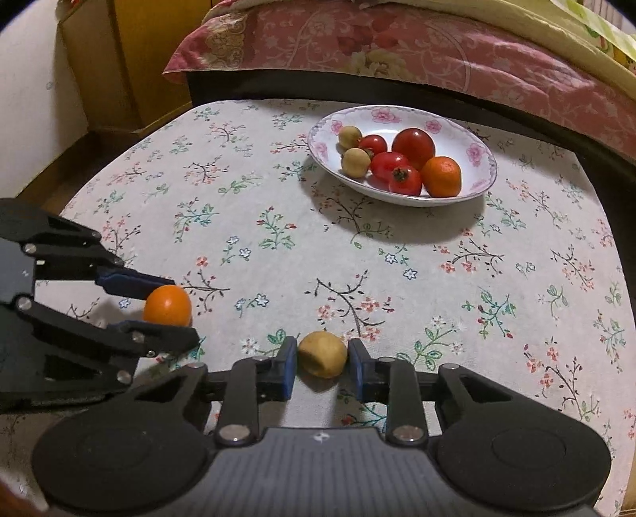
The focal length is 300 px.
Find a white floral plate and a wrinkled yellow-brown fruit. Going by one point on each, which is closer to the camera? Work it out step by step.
White floral plate: at (453, 140), depth ≈ 28.3 cm
Wrinkled yellow-brown fruit: at (321, 350), depth ≈ 14.0 cm
Depths: 14.0 < 28.3
Closer: wrinkled yellow-brown fruit
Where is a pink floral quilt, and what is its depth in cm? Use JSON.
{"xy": [473, 58], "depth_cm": 24.9}
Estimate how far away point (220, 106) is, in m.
0.385
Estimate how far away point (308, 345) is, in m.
0.143
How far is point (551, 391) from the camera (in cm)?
14.2
